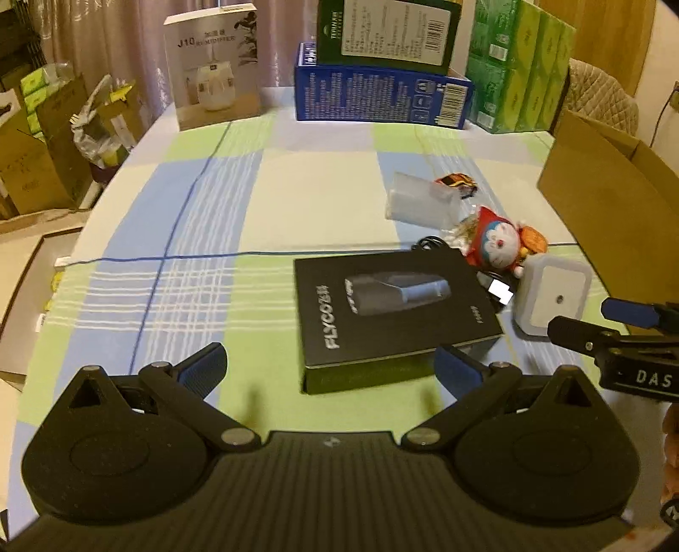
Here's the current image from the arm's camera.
**Which side edge of the image, left or right, would the white square night light reach first if pushed sideways along the shortest route out?**
Right.

**Suppose a robot must pull the toy car, not push it, so it lines up with the image centre. Which side of the toy car should the gripper hold, left or right?**
Left.

